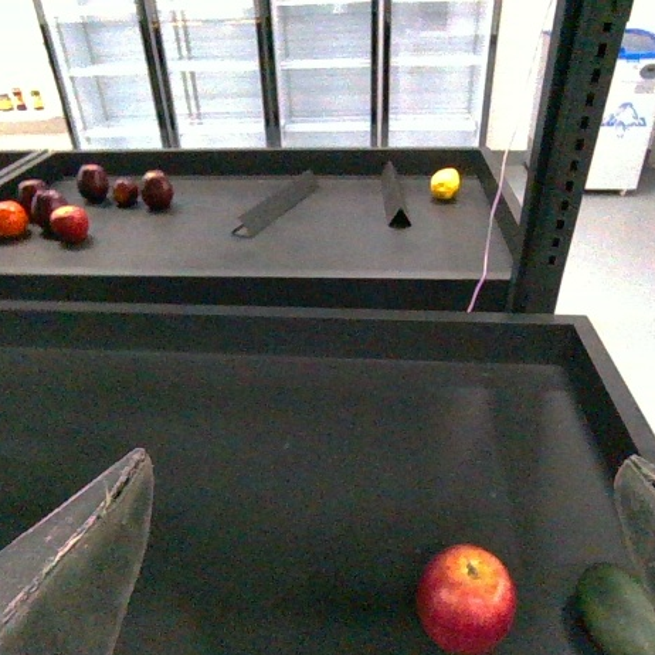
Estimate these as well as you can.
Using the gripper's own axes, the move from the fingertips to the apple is 3.6 inches to the right, 12.9 inches down and 8.3 inches forward.
